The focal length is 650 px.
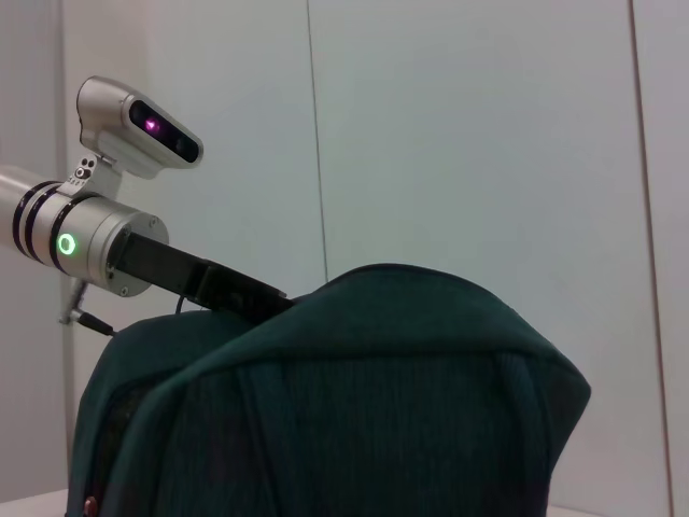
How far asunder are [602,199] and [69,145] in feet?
3.499

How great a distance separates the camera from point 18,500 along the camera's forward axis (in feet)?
3.743

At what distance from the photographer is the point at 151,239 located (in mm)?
410

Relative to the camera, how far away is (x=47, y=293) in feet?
4.095

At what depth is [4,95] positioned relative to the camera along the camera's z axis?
4.079 ft

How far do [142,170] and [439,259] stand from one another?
306 mm

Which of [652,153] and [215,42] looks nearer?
[652,153]

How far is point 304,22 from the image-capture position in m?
0.776

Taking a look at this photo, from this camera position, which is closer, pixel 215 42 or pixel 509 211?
pixel 509 211

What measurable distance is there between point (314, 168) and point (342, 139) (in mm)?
54

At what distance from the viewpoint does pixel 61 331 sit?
1.253 meters

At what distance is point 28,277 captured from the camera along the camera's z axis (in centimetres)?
123.3

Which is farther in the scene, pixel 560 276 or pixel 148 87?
pixel 148 87

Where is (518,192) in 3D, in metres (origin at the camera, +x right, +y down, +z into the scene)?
(0.150, -0.062, 0.590)

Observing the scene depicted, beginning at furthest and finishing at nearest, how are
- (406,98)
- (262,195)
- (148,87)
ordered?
(148,87) > (262,195) > (406,98)

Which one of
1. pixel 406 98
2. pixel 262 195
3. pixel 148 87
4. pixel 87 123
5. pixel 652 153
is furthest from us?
pixel 148 87

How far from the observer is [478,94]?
2.017 feet

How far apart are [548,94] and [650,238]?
0.151 m

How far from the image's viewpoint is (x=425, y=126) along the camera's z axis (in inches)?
25.86

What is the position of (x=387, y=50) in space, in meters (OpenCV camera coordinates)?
(0.037, -0.222, 0.689)

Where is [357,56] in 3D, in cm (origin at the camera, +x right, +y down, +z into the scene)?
(0.7, -22.4, 71.7)

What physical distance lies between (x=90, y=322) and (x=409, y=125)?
1.235ft

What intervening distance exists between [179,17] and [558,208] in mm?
661
